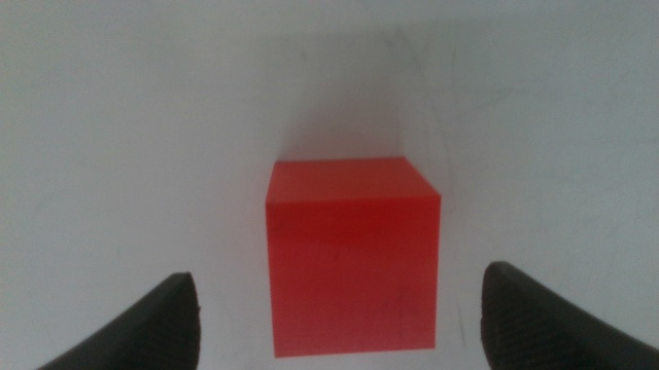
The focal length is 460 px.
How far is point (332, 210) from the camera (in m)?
0.125
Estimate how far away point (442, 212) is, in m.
0.180
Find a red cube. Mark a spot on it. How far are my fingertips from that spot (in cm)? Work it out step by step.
Where the fingertips would meet: pixel (349, 299), depth ≈ 11.9 cm
Red cube: pixel (350, 258), depth ≈ 12.9 cm
Forward = object depth - fingertip depth = 12.9 - 11.9 = 1.0 cm
Right of the fingertips ≈ 0.1 cm
Down from the fingertips ≈ -0.9 cm
Total distance = sqrt(forward^2 + right^2 + down^2) = sqrt(1.0^2 + 0.1^2 + (-0.9)^2) = 1.3 cm
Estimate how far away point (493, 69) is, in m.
0.165
